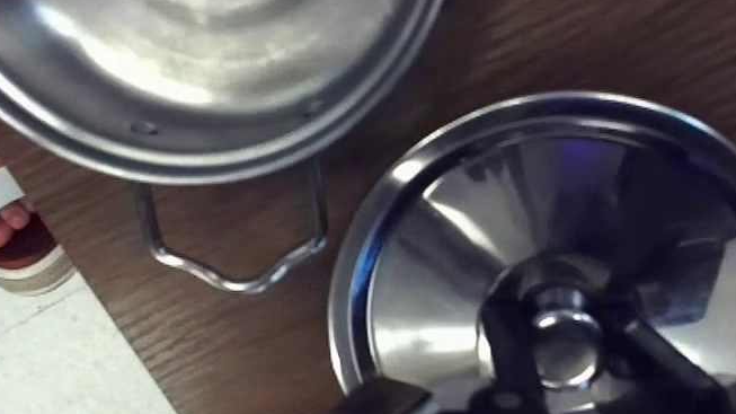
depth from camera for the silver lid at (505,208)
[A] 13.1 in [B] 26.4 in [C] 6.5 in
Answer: C
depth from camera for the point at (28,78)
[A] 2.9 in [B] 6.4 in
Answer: B
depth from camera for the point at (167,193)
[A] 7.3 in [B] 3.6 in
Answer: A
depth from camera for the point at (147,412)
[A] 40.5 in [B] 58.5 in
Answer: A
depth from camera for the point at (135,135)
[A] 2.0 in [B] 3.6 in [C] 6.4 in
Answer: C
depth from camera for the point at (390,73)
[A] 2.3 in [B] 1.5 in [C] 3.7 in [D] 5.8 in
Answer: D
